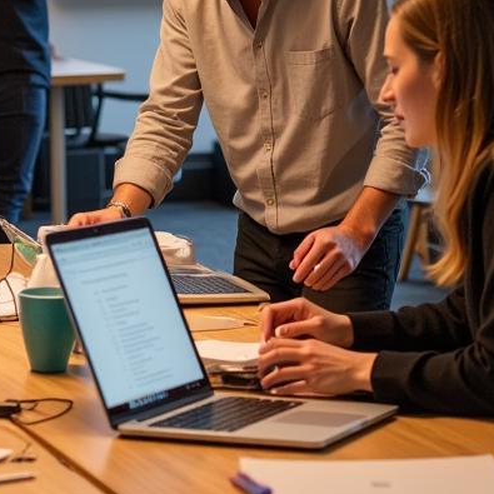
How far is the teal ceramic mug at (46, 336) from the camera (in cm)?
258.4
